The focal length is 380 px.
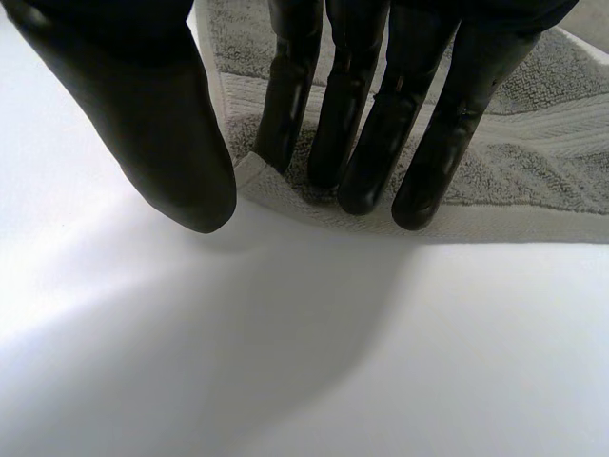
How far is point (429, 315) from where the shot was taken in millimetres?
130

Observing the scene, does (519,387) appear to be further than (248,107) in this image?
No

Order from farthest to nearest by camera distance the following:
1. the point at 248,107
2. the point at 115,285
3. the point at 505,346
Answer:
the point at 248,107 > the point at 505,346 > the point at 115,285

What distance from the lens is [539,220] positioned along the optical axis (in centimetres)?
17.9

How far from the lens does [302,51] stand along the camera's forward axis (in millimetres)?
130

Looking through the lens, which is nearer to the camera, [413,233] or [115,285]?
[115,285]

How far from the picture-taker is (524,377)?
0.127m

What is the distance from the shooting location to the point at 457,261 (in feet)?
0.484

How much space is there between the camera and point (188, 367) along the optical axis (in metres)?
0.102

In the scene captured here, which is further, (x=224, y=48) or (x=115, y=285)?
(x=224, y=48)

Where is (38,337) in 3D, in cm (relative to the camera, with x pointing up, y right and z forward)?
(-3.0, -7.0, 9.9)

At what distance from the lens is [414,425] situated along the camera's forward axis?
109 mm

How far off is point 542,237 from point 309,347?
12.9 centimetres

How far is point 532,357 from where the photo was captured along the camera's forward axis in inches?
5.22

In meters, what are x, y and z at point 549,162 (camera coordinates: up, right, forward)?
(0.036, 0.142, 0.212)

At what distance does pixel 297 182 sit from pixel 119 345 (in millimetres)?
82

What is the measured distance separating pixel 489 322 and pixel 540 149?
137mm

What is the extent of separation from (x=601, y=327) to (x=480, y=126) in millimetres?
122

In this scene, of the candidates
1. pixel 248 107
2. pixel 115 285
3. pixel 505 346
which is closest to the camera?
pixel 115 285

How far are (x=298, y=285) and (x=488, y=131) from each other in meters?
0.162

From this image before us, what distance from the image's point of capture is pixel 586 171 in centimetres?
21.8

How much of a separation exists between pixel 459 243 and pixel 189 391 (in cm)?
11.5

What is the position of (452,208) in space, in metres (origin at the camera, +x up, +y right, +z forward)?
(0.008, 0.067, 0.165)
